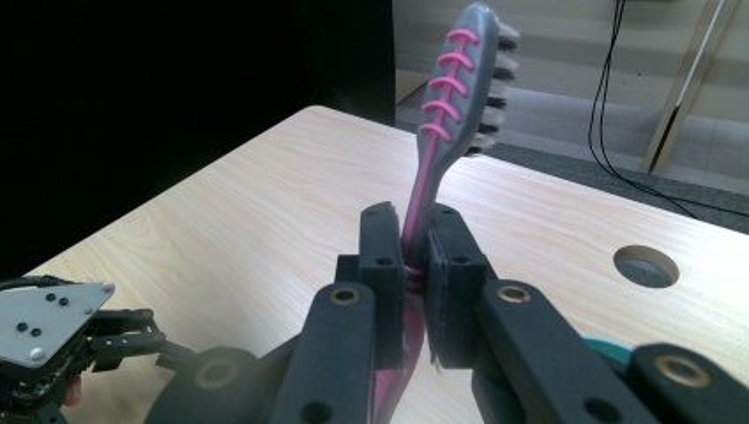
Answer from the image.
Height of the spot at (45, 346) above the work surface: 13.0 cm
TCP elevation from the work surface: 21.6 cm
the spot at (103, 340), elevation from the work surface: 7.2 cm
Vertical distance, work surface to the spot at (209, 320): 0.0 cm
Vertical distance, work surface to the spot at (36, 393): 9.0 cm
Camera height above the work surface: 29.5 cm
